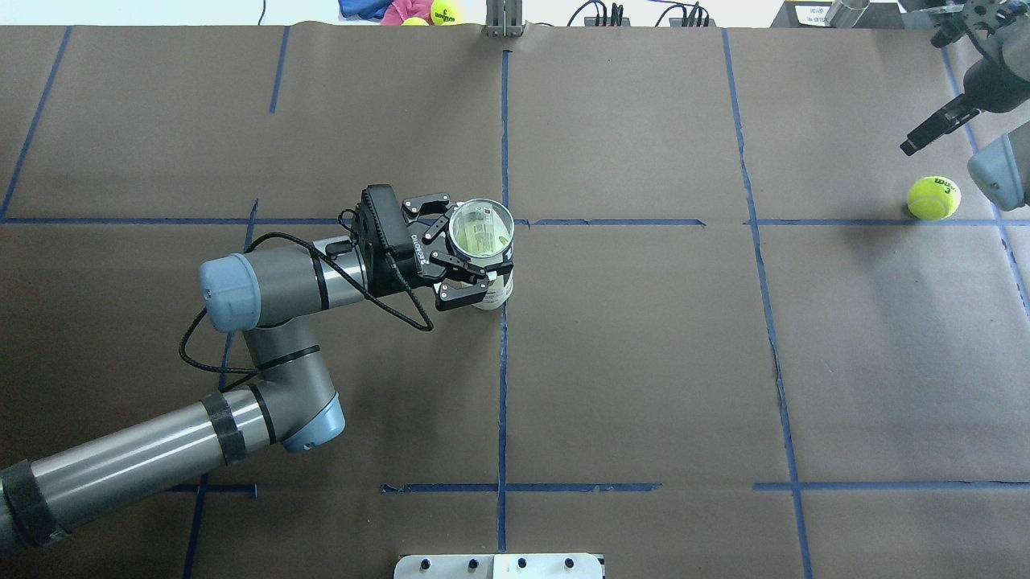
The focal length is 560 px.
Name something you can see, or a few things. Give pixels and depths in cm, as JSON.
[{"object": "grey metal post", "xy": [504, 18], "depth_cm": 99.1}, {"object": "background black cables", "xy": [616, 18], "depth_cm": 110.5}, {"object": "blue cloth in background", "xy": [349, 10], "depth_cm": 117.5}, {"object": "pink cloth in background", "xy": [400, 10], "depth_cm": 115.7}, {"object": "background yellow tennis ball", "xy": [442, 12], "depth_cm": 112.0}]
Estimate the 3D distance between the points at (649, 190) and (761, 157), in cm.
20.0
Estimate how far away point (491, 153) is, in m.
0.941
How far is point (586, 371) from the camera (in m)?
0.814
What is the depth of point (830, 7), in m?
1.103
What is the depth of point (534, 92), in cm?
98.5
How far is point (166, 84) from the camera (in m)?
0.985
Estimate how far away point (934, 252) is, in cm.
88.9
